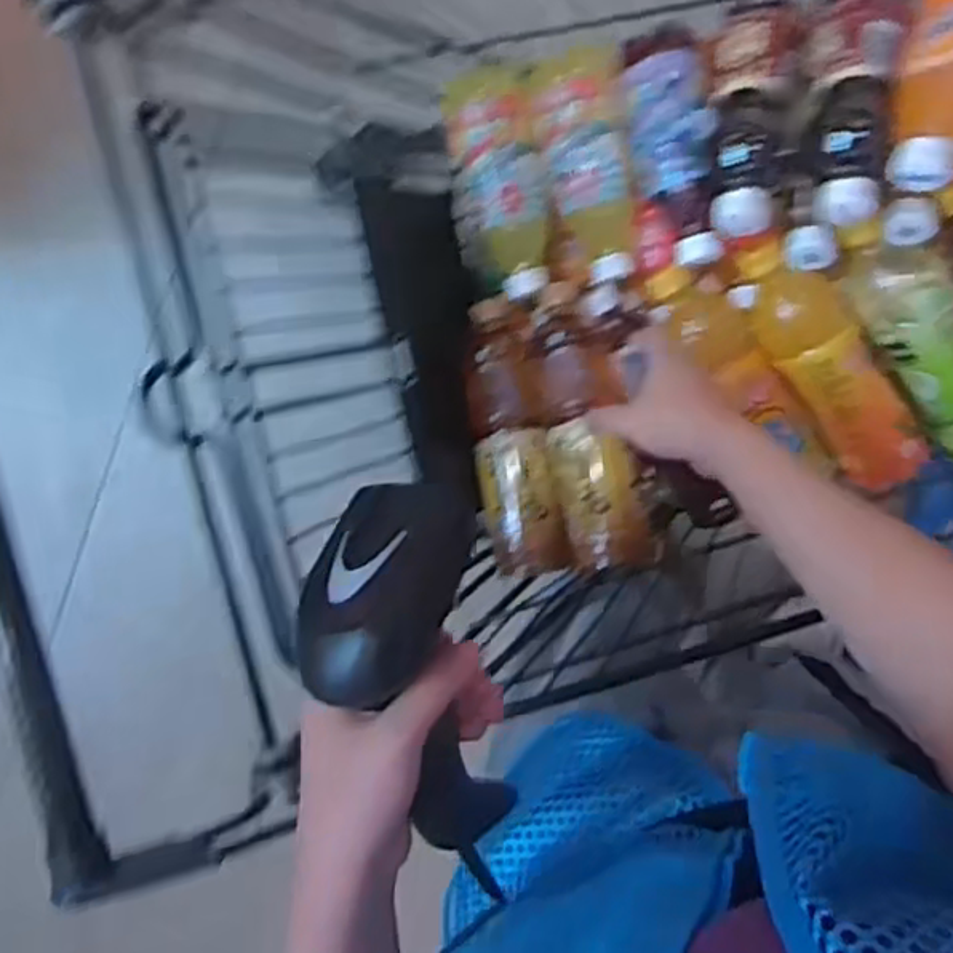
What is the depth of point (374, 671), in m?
0.422
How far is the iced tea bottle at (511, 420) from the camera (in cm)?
78.2
